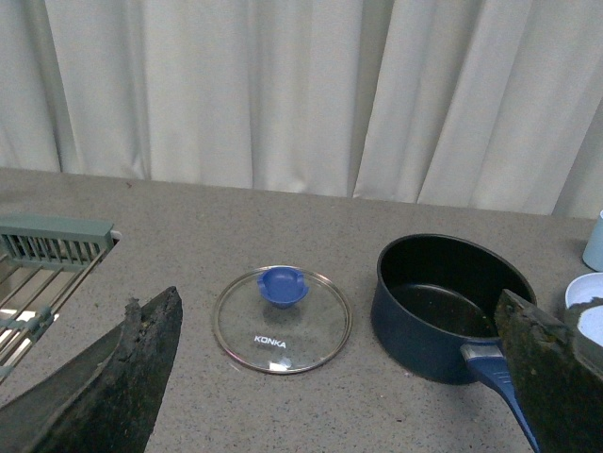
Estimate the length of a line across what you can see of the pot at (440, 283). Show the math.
Real span ≈ 15.6 cm
Edges: (440, 381), (514, 267)
Apparent span = √((514 − 440)² + (381 − 267)²) = 136 px
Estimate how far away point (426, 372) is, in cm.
39.8
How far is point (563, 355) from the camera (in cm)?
7.5
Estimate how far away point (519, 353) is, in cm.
8.8
